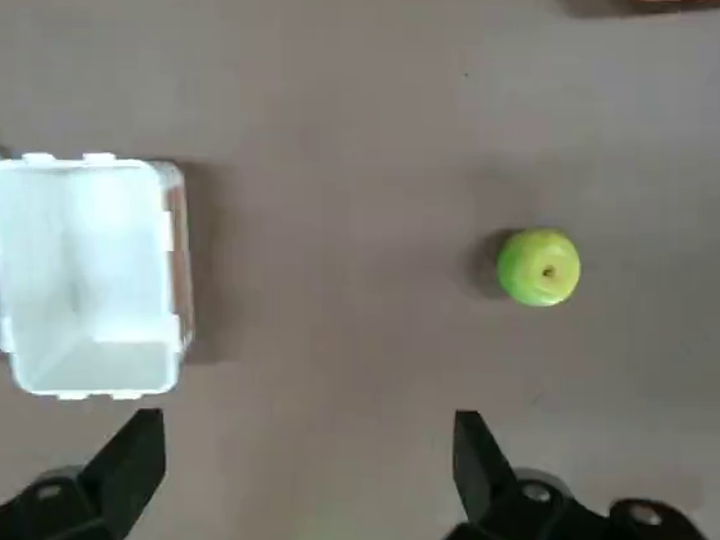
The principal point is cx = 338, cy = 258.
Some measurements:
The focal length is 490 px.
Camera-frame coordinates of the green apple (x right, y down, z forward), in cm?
20.1, 0.5, 49.6

